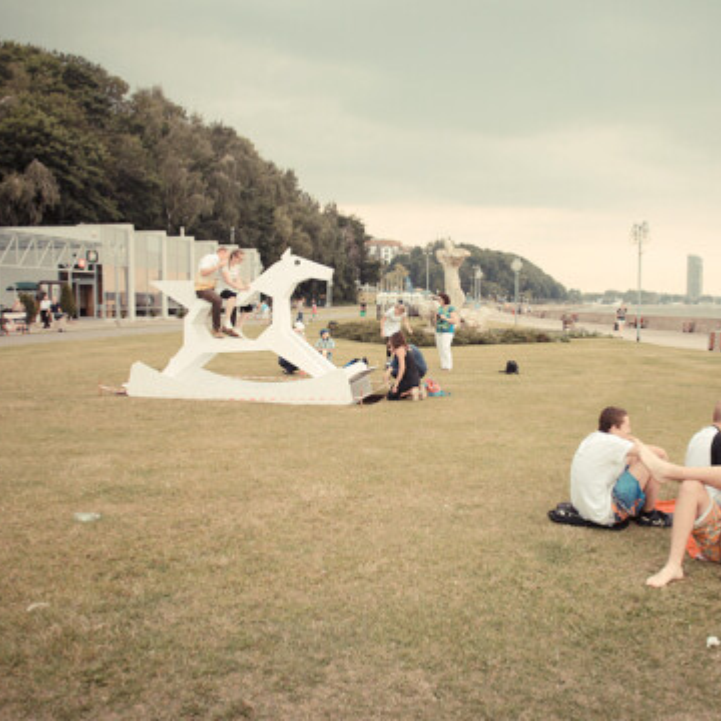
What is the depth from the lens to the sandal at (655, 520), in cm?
560.2
